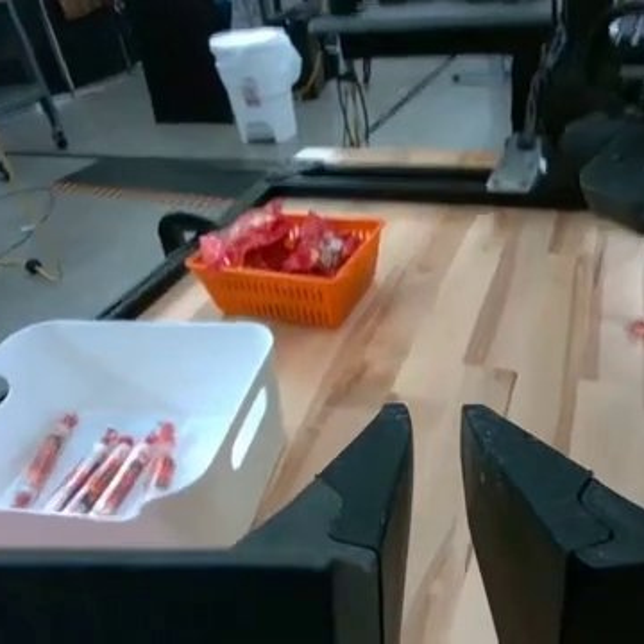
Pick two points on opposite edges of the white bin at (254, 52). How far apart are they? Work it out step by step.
Real span ≈ 45.7 cm
Opposite edges: (229, 94), (299, 71)
Span in pixels = √((299 - 229)² + (94 - 71)²) = 74 px
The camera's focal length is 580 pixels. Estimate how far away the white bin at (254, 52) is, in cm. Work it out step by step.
Distance from the camera = focal length × real span / span in pixels = 580 × 45.7 / 74 = 358.2 cm
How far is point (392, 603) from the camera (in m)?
0.073
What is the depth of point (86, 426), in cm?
42.3
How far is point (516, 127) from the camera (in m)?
0.944
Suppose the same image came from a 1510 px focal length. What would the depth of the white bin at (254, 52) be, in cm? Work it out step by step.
Distance from the camera = focal length × real span / span in pixels = 1510 × 45.7 / 74 = 932.5 cm
